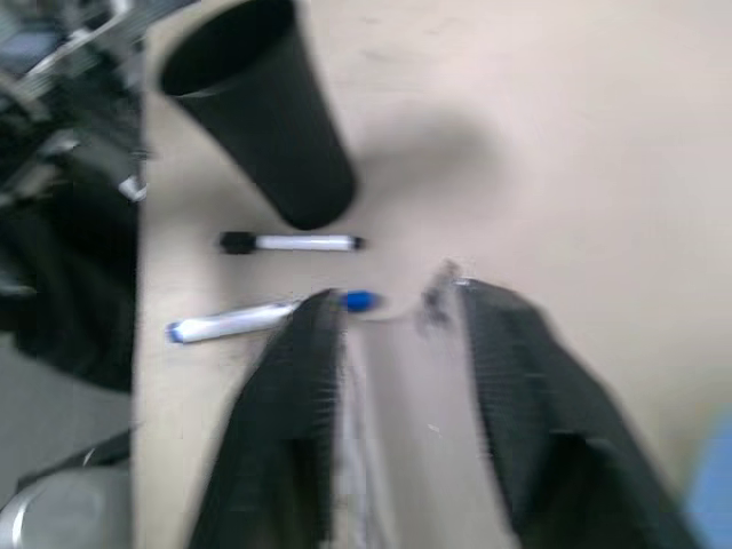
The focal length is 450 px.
Q: Can you tell how far the surface at column 550, row 348 is from the camera? Answer in a sentence.
A: The camera is 6.9 cm from the surface at column 550, row 348.
Q: depth from camera for the surface at column 160, row 317
Tell me briefly.
A: Looks like 30.0 cm.
Q: how far the surface at column 413, row 520 from the surface at column 399, row 531
Tell me briefly.
A: Just about 0.7 cm.
Q: How far into the scene is the surface at column 496, row 462, counting from the camera? Tell me briefly.
A: Close to 7.4 cm.
